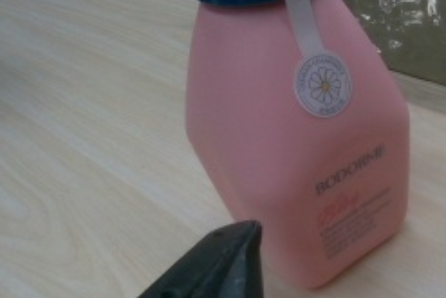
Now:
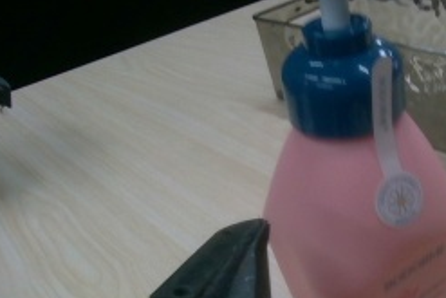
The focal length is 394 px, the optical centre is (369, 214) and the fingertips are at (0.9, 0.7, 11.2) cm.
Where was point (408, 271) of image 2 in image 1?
[344, 173]
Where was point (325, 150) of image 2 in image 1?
[233, 24]
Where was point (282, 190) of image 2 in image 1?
[196, 80]
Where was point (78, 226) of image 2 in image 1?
[3, 163]
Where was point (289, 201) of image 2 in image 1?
[203, 91]
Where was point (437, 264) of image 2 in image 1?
[378, 168]
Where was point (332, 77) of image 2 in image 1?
out of view
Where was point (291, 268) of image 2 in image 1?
[218, 176]
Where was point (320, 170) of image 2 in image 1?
[230, 49]
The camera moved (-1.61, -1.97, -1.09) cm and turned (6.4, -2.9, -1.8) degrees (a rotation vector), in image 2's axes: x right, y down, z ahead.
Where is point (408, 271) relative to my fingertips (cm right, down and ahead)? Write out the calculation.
Match in image 1: (344, 173)
Lens distortion: small
With the camera's turn undone = (344, 173) rotated by (-6.4, 2.9, 1.8) degrees = (365, 217)
Disparity in y = 217 - 271 = -54 px
Pixels from centre = 217 - 214 = 3 px
Depth = (focal length × move down - pixels from centre × move ahead) / disparity = (394 × (-1.97) - 3 × (-1.09)) / (-54) = (-776.18 - (-3.27)) / (-54) = -772.91 / (-54) = 14.3 cm
Right of the camera = (x - centre x) × depth / focal length = (408 - 369) × 14.3 / 394 = 1.4 cm
Down from the camera = (y - centre y) × depth / focal length = (271 - 214) × 14.3 / 394 = 2.1 cm
From the fingertips = (right, down, depth) - fingertips = (1.4, 2.1, 14.3) - (0.9, 0.7, 11.2) = (0.5, 1.4, 3.1) cm
Is that point where the fingertips would close? no
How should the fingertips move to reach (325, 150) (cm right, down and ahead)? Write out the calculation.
Match in image 1: (233, 24)
Lens distortion: small
With the camera's turn undone = (233, 24) rotated by (-6.4, 2.9, 1.8) degrees = (266, 75)
Disparity in y = 75 - 150 = -75 px
Pixels from centre = 75 - 214 = -139 px
Depth = (focal length × move down - pixels from centre × move ahead) / disparity = (394 × (-1.97) - (-139) × (-1.09)) / (-75) = (-776.18 - 151.51) / (-75) = -927.69 / (-75) = 12.4 cm
Right of the camera = (x - centre x) × depth / focal length = (325 - 369) × 12.4 / 394 = -1.4 cm
Down from the camera = (y - centre y) × depth / focal length = (150 - 214) × 12.4 / 394 = -2.0 cm
From the fingertips = (right, down, depth) - fingertips = (-1.4, -2.0, 12.4) - (0.9, 0.7, 11.2) = (-2.3, -2.7, 1.2) cm
Is that point where the fingertips would close? no
